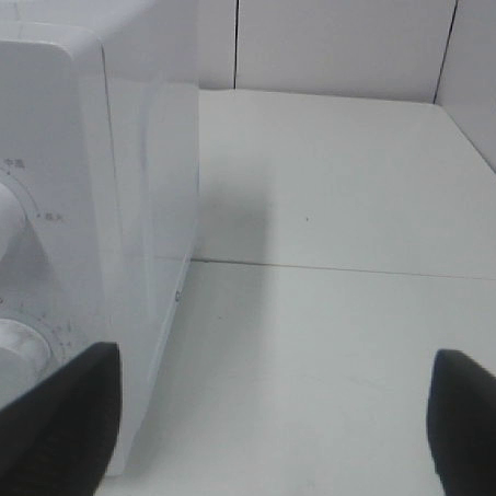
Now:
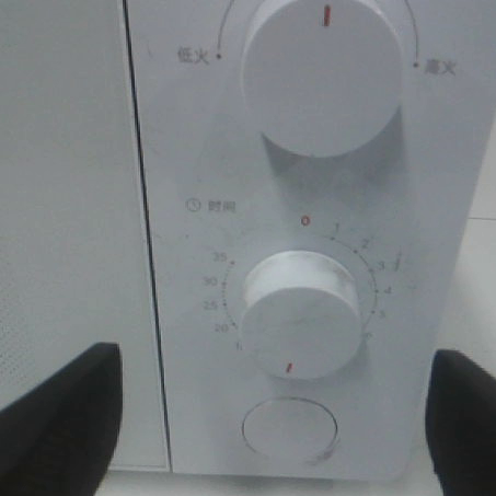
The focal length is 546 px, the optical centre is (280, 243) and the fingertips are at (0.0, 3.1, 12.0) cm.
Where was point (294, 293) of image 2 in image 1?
out of view
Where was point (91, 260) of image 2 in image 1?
out of view
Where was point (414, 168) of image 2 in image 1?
[59, 270]
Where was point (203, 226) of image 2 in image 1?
out of view
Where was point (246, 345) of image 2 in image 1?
out of view
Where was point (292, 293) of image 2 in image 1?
out of view
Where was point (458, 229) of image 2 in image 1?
[101, 304]
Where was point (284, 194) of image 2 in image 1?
out of view
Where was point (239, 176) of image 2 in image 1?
out of view
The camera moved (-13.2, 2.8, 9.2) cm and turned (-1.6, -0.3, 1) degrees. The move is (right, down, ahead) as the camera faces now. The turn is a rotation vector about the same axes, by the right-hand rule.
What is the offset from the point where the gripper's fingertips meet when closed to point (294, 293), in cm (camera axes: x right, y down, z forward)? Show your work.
Match in image 1: out of view, so can't triangulate
Depth ≈ 15.2 cm
Right of the camera = (x - centre x) * depth / focal length = (294 - 280) * 15.2 / 546 = 0.4 cm
Down from the camera = (y - centre y) * depth / focal length = (293 - 243) * 15.2 / 546 = 1.4 cm
Offset = (right, down, depth) - fingertips = (0.4, 1.4, 15.2) - (0.0, 3.1, 12.0) = (0.4, -1.7, 3.2) cm
Is that point where the fingertips would close? no
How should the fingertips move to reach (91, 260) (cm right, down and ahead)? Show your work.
Match in image 1: out of view, so can't triangulate
Depth ≈ 16.8 cm
Right of the camera = (x - centre x) * depth / focal length = (91 - 280) * 16.8 / 546 = -5.8 cm
Down from the camera = (y - centre y) * depth / focal length = (260 - 243) * 16.8 / 546 = 0.5 cm
Offset = (right, down, depth) - fingertips = (-5.8, 0.5, 16.8) - (0.0, 3.1, 12.0) = (-5.8, -2.6, 4.8) cm
Is that point where the fingertips would close? no
